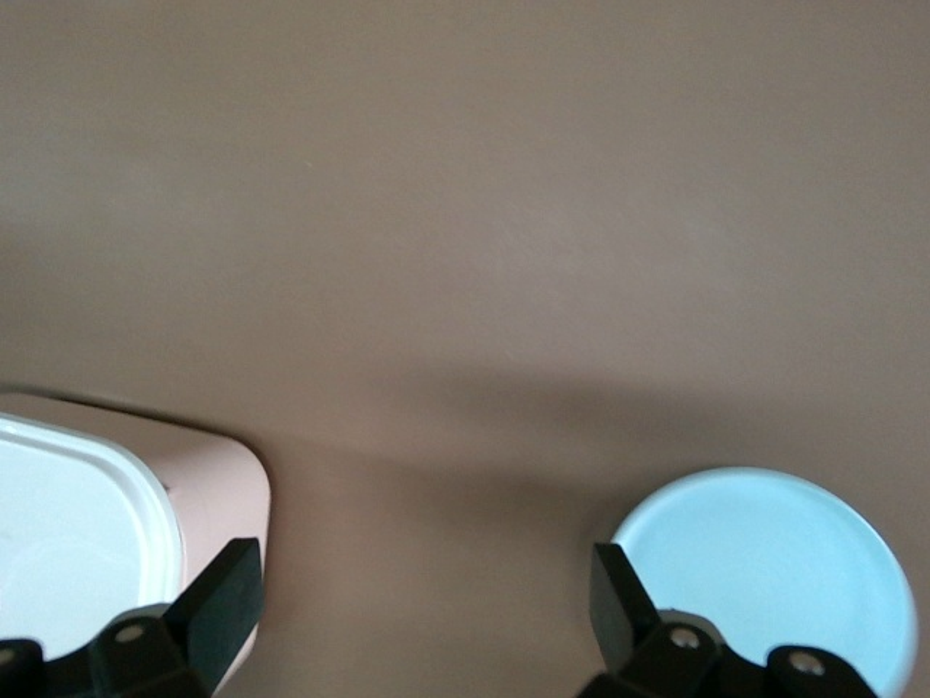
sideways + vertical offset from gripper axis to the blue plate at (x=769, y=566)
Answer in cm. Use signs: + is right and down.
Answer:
(21.3, 10.7)
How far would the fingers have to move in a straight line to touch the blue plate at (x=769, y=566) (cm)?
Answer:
30.8
